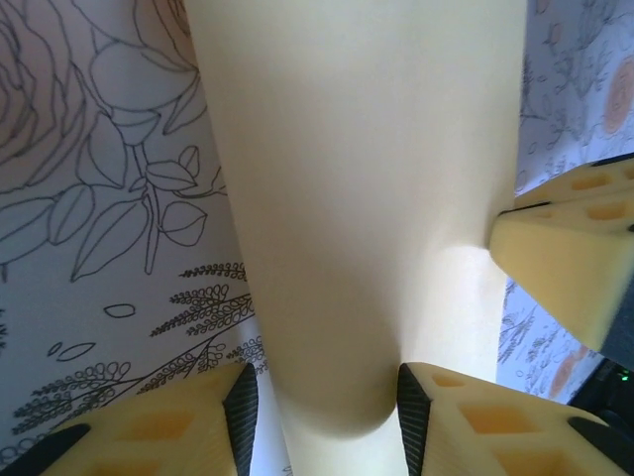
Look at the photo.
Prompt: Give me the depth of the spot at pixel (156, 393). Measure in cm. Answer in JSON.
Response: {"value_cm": 7.4}

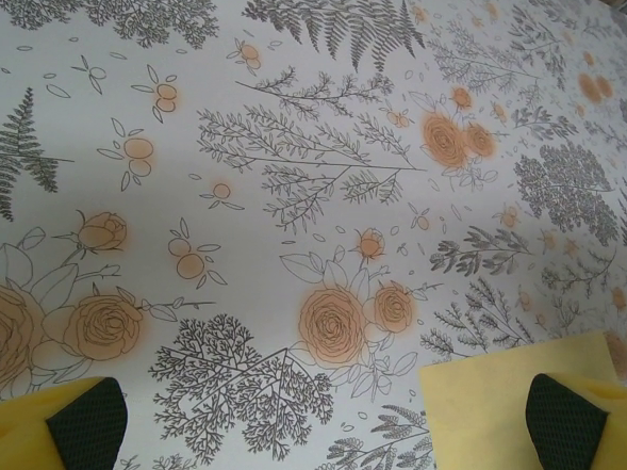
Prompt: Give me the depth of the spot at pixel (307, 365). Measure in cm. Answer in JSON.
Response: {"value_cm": 20.1}

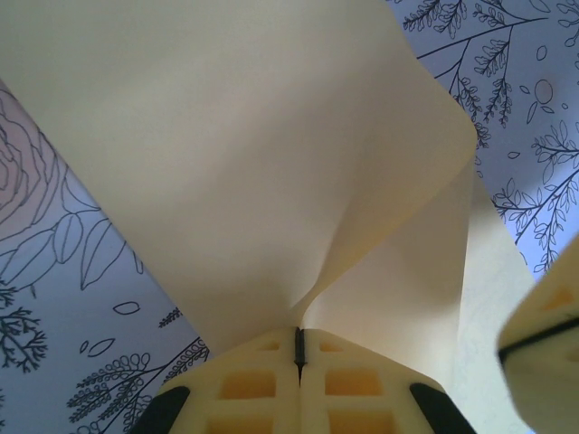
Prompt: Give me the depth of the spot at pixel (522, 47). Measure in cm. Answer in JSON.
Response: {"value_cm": 12.3}

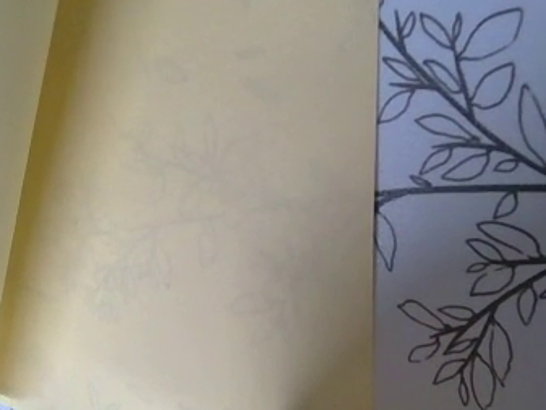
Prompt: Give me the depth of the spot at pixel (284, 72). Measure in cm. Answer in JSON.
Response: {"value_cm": 7.5}

